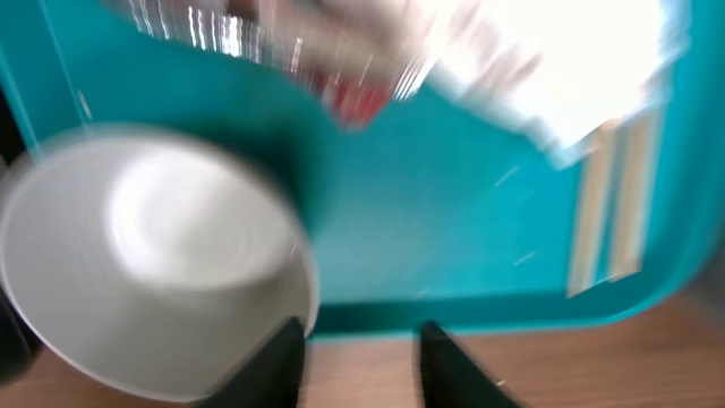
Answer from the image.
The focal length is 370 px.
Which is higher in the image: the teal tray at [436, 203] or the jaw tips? The teal tray at [436, 203]
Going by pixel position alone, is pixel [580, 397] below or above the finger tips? Below
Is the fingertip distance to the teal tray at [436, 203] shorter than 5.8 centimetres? Nope
